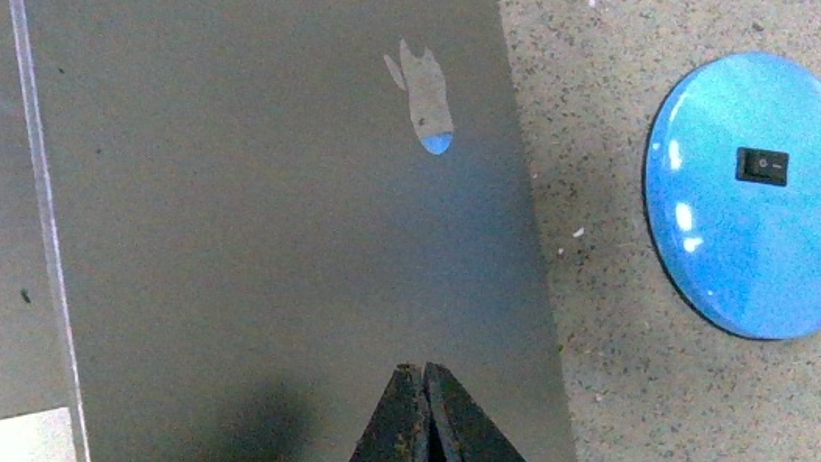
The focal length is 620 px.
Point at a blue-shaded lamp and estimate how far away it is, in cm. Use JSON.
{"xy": [749, 147], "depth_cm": 27.2}
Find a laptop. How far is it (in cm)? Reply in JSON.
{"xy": [191, 381], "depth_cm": 9.5}
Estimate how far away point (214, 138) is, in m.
0.109
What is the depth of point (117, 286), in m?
0.091
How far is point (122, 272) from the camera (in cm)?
9.2
